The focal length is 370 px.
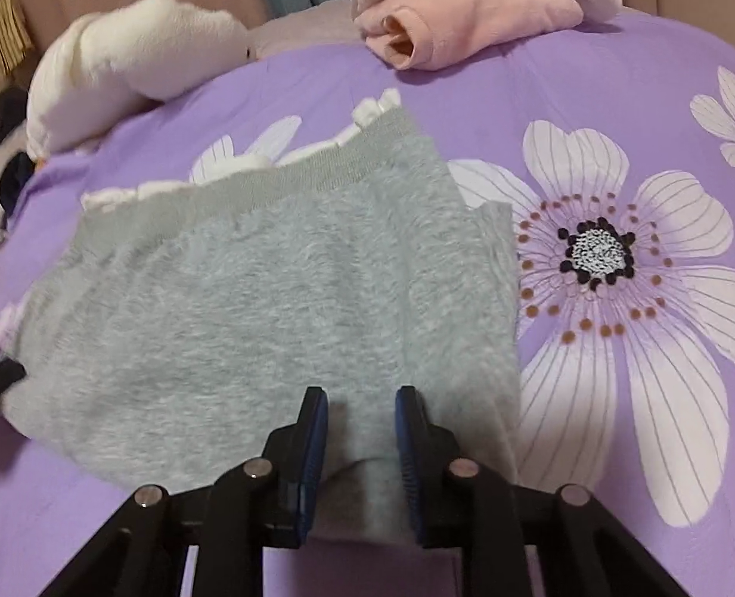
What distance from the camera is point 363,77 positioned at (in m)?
0.30

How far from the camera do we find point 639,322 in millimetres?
127

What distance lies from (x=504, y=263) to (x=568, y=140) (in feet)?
0.51

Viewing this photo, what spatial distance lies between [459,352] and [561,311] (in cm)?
6.0

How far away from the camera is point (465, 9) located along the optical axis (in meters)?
0.23

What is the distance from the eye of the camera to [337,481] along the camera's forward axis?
11.0 centimetres

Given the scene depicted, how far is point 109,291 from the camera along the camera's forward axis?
18.3 centimetres

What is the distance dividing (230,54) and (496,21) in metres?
0.32

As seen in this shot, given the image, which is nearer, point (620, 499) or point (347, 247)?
point (620, 499)

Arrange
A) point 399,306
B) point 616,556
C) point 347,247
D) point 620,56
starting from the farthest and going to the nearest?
point 620,56
point 347,247
point 399,306
point 616,556

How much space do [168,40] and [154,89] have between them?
0.250 ft

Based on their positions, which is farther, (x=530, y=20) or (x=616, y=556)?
(x=530, y=20)

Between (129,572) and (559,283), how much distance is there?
18.2 cm

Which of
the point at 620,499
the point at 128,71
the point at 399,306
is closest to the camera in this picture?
the point at 620,499

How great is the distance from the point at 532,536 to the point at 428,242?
4.63 inches

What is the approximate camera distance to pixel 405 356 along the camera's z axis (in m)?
0.13

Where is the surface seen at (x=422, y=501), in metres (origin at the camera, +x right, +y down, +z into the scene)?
(0.012, 0.044, 0.070)

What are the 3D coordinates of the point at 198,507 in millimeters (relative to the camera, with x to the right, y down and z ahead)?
(-39, 48, 67)

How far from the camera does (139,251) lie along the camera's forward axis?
21.3cm

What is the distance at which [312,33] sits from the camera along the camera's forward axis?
50.4 cm

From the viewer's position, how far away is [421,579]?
0.299ft

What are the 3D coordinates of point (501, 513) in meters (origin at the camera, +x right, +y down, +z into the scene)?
(0.027, 0.043, 0.061)

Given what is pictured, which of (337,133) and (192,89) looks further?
(192,89)
